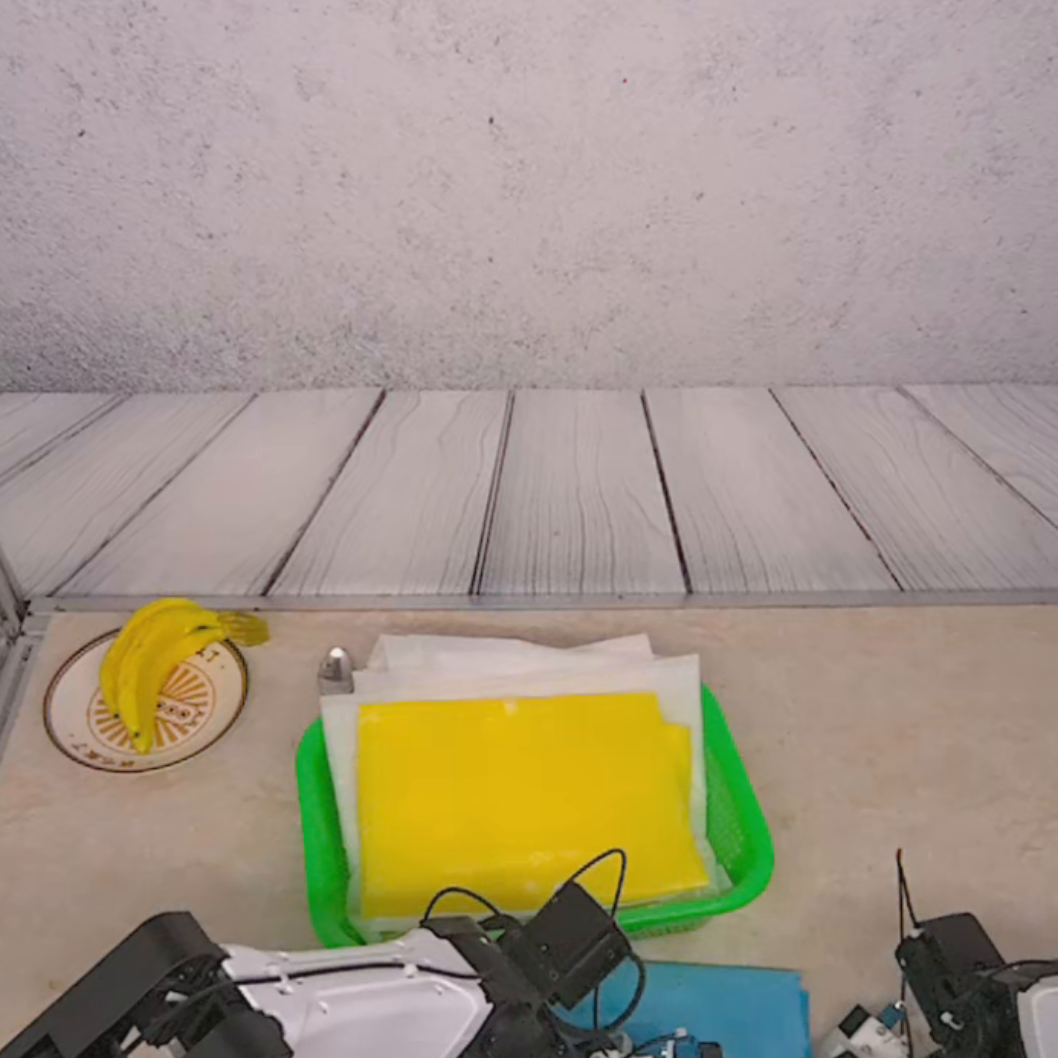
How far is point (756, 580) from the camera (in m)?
1.26
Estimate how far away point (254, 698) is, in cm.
114.4
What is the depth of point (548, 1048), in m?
0.75
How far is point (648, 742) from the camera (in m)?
1.00
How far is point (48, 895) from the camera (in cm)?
101.9
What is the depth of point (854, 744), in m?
1.12
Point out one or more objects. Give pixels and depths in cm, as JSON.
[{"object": "round patterned plate", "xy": [202, 701], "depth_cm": 114.6}, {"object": "yellow banana bunch", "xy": [153, 635], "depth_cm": 112.4}]
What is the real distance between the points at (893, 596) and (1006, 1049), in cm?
67.8
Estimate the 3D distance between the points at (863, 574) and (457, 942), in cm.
77.3
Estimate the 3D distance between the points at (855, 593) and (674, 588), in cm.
19.9
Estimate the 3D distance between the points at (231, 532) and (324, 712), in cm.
30.9
